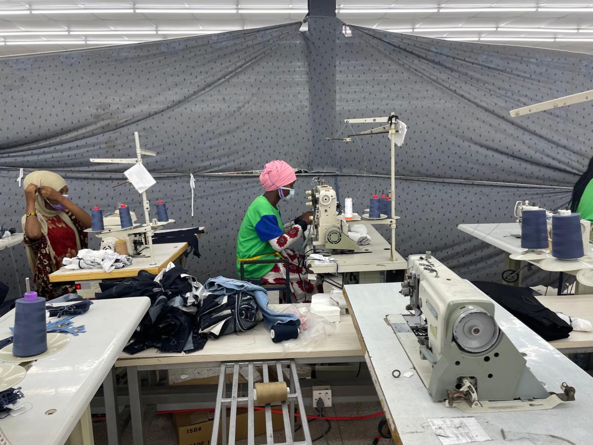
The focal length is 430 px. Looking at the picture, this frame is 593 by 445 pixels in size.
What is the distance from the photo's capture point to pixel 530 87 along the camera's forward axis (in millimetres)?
4613

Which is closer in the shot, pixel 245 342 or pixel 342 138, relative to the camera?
pixel 245 342

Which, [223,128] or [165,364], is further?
[223,128]

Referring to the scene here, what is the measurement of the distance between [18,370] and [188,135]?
361 centimetres

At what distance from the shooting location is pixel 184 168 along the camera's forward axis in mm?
4578

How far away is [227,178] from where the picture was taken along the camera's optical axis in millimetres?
4629

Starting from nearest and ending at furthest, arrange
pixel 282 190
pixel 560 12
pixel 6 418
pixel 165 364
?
pixel 6 418 → pixel 165 364 → pixel 282 190 → pixel 560 12

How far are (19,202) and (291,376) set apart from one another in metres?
4.00

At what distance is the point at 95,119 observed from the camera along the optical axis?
14.6 feet

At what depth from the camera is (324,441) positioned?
242cm

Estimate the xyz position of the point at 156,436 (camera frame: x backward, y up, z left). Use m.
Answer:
(-2.49, -1.24, 0.81)

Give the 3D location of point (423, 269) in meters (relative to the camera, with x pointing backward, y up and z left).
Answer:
(-1.57, -0.17, -0.47)

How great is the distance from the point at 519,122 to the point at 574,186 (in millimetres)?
900

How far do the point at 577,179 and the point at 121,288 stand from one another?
4823 mm

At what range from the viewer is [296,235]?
3.49 meters

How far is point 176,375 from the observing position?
3125mm

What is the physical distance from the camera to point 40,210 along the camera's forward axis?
358cm

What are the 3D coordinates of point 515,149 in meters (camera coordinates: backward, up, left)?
(-4.67, 0.79, -2.38)

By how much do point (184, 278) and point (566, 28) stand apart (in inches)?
369

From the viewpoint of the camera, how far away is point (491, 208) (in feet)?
15.7

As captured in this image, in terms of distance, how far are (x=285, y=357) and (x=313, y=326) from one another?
0.90 feet

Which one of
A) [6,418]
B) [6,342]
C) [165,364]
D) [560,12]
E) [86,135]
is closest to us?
[6,418]

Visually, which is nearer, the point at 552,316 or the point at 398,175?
the point at 552,316
